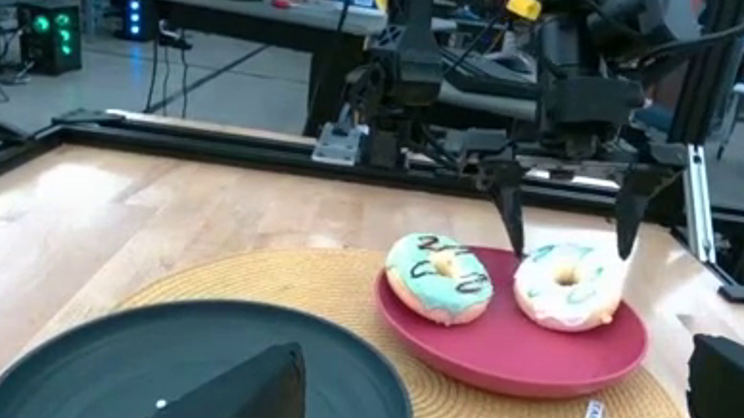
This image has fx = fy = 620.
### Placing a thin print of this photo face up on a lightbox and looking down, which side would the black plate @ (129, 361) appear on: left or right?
left

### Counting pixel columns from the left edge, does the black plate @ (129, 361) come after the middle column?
no

